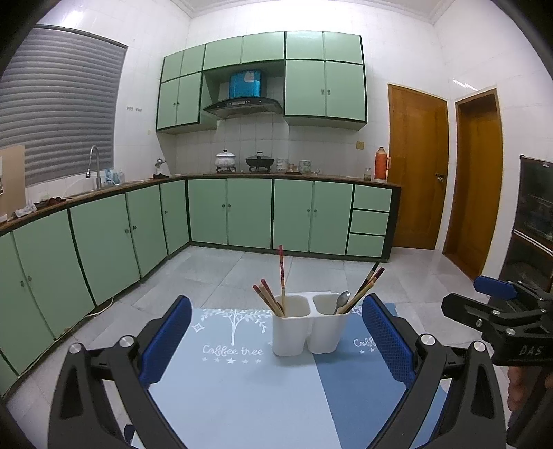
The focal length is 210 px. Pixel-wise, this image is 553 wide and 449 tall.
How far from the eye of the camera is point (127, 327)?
981 millimetres

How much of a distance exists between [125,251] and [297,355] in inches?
57.37

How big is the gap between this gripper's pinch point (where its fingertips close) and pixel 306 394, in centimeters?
31.6

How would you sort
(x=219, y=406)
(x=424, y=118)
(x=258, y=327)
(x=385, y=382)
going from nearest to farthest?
(x=219, y=406)
(x=385, y=382)
(x=258, y=327)
(x=424, y=118)

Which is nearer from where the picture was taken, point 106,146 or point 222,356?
point 222,356

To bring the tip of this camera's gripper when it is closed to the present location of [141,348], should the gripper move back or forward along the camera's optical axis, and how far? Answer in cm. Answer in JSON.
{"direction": "back", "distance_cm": 6.3}

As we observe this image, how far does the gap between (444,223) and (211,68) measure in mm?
3369

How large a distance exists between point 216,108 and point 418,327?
8.425ft

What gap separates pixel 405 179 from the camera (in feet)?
6.999

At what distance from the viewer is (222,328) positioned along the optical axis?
467 mm

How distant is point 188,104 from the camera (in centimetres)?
187.0

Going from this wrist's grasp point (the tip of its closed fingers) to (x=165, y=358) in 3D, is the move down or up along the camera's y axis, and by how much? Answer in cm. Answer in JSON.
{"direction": "down", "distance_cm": 2.5}

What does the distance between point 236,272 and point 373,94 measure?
2446 millimetres

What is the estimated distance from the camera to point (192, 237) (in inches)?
89.15

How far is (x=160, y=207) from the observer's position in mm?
1677

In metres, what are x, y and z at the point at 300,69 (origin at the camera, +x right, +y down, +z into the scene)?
(0.231, -1.589, 1.578)

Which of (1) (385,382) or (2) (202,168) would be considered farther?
(2) (202,168)

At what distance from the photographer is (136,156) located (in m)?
1.828

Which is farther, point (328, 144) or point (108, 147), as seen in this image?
point (328, 144)

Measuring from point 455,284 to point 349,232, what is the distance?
4.110 ft

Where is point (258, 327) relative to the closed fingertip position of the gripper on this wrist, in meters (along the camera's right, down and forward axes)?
(-0.044, 0.191, 0.350)

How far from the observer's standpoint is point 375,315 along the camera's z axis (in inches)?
3.86

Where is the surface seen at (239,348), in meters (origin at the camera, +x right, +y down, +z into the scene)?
(-0.081, 0.249, 0.412)

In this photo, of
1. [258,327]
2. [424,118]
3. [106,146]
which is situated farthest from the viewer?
[424,118]

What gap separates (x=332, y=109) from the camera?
1670 mm

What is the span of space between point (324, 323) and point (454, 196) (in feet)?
8.929

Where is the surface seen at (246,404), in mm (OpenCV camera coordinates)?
(-52, 298, 281)
